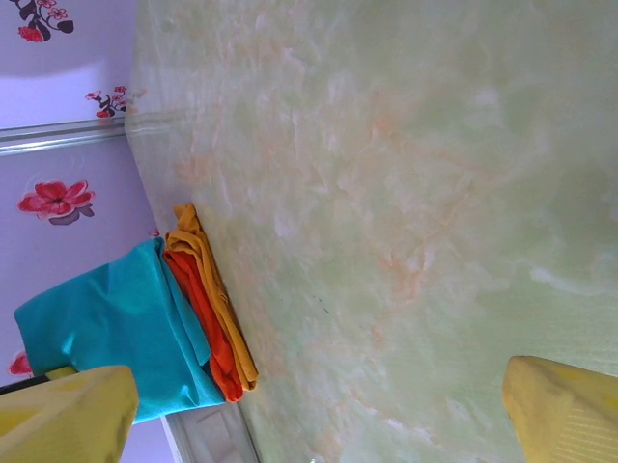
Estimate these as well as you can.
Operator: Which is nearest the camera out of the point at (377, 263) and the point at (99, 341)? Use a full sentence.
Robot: Of the point at (377, 263) and the point at (99, 341), the one in front from the camera's view is the point at (377, 263).
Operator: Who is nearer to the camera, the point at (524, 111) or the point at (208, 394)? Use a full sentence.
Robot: Looking at the point at (524, 111) and the point at (208, 394), the camera sits closer to the point at (524, 111).
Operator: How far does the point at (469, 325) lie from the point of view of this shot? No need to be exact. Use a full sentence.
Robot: Measured from the camera, the point at (469, 325) is 0.16 m away.
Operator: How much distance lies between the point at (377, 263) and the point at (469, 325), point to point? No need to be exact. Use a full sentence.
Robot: The segment joining the point at (377, 263) and the point at (469, 325) has a length of 0.06 m.
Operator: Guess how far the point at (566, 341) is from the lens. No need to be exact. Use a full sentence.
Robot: The range from the camera to the point at (566, 341) is 0.13 m.
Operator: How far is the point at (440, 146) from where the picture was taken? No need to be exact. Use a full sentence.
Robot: The z-distance from the camera to the point at (440, 146) is 0.14 m.
